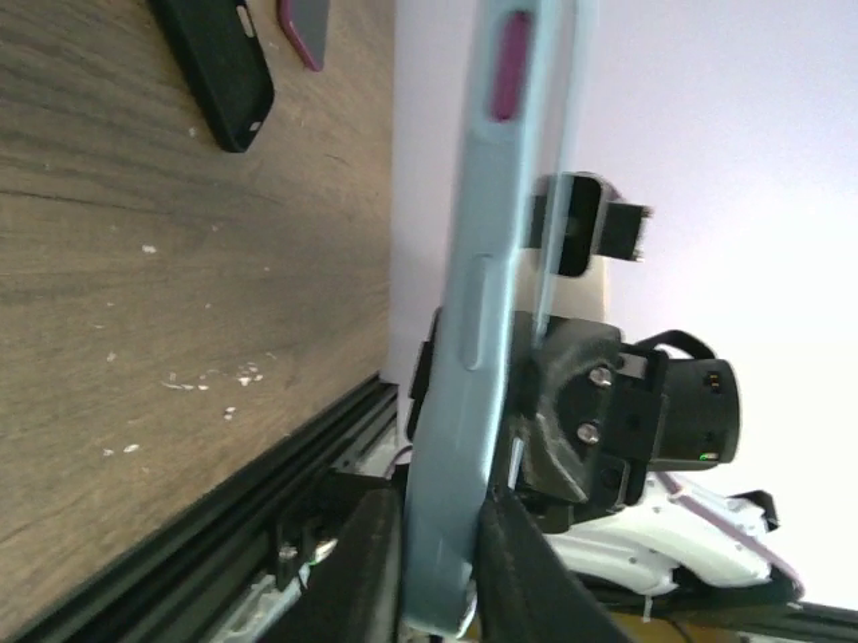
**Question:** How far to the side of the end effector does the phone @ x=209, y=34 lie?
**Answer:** Left 0.133 meters

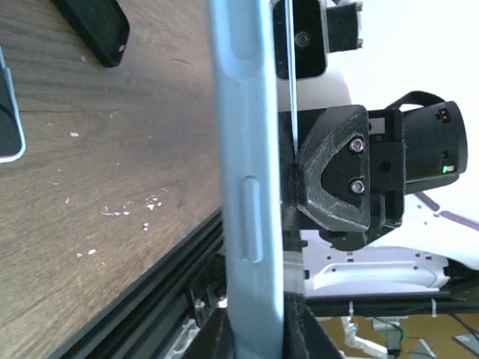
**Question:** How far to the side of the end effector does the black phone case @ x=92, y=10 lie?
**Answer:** Left 0.162 meters

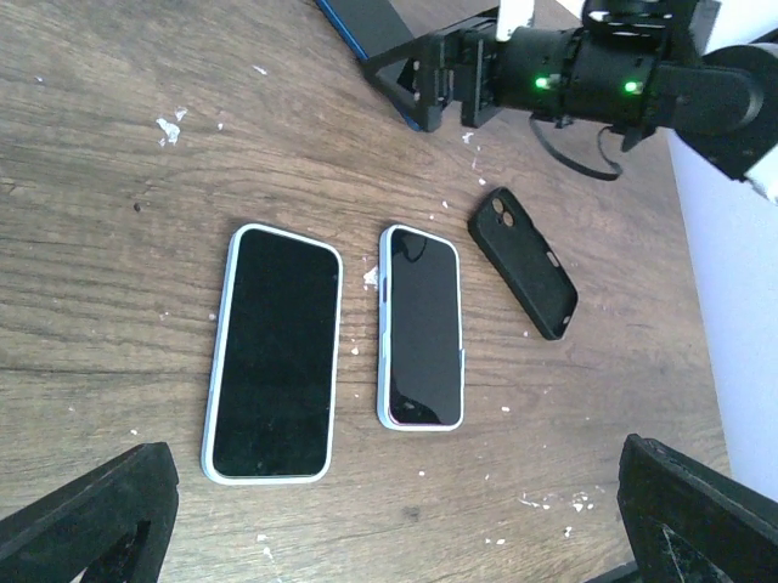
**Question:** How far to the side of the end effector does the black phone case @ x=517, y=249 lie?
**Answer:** Right 0.119 meters

